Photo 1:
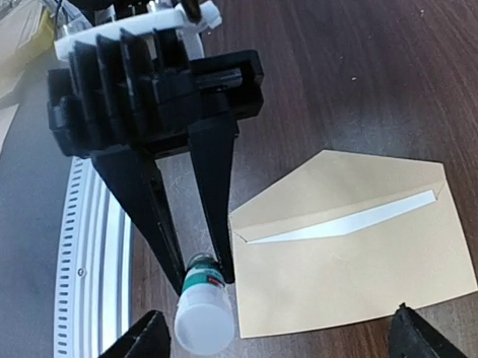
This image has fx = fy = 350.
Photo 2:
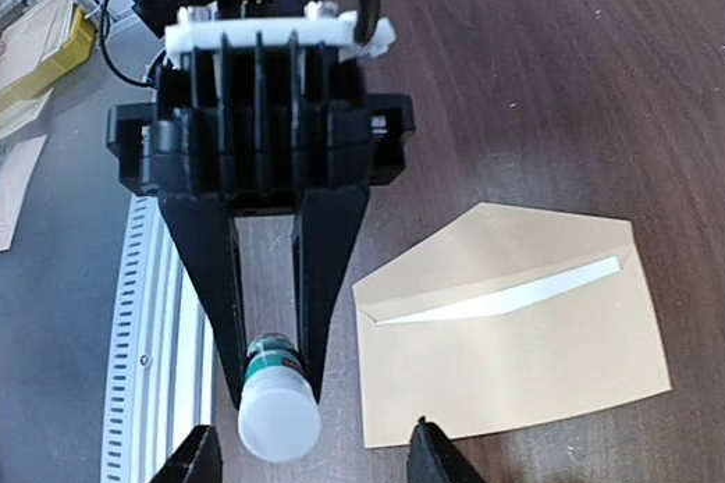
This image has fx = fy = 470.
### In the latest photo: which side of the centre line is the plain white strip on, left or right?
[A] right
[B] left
[A]

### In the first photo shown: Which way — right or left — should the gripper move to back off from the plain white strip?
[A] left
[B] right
[A]

